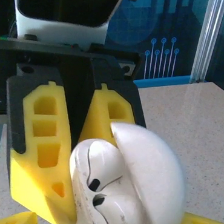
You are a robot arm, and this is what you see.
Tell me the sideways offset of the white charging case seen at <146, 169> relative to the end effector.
I'd say 16 millimeters to the right.

